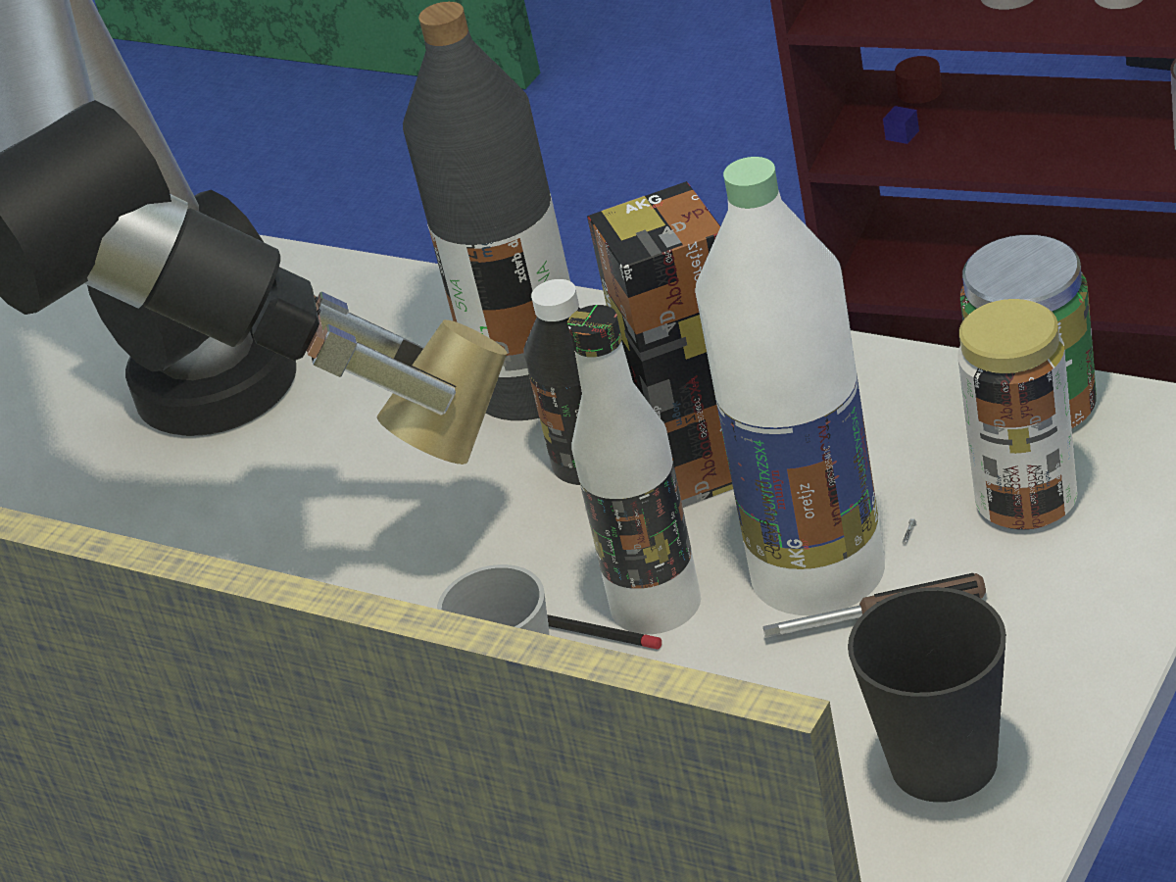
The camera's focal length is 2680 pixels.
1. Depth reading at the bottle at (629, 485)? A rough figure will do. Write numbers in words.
one hundred sixty-five centimetres
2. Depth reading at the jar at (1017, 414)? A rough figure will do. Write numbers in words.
one hundred sixty-seven centimetres
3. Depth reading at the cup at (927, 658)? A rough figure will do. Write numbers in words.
one hundred fifty-eight centimetres
